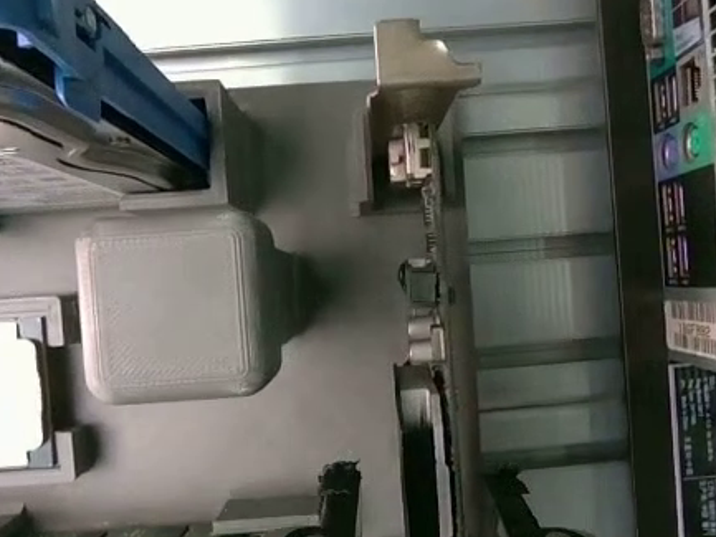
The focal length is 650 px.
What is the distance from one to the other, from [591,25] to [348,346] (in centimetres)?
14.9

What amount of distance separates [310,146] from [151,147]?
0.09 meters

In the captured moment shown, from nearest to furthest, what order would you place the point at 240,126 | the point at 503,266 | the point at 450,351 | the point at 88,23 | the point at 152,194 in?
the point at 88,23 < the point at 450,351 < the point at 152,194 < the point at 240,126 < the point at 503,266

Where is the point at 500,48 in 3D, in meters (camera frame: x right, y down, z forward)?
(0.053, -0.081, 0.242)

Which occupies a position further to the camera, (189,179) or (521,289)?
(521,289)

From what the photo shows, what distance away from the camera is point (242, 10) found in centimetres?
24.6

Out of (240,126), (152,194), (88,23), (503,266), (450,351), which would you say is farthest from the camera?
(503,266)

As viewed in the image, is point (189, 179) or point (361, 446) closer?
point (189, 179)

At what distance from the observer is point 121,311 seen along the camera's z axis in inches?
3.86

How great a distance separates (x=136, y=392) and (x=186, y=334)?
1.2 centimetres

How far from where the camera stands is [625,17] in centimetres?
22.4

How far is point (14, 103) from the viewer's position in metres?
0.11

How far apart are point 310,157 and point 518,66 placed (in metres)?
0.08

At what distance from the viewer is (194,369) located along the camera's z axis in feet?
0.32

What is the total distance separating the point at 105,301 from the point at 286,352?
143 millimetres

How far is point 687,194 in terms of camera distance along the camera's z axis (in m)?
0.20

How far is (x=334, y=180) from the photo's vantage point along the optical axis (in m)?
0.24

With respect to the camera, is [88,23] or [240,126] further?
[240,126]

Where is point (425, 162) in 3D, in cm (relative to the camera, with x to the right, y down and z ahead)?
(1.7, -2.6, 16.1)

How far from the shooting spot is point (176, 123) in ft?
0.57

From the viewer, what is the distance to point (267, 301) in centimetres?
10.3

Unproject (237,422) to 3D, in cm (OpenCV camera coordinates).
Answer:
(-4.4, 5.6, 23.7)

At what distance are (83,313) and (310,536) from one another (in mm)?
50
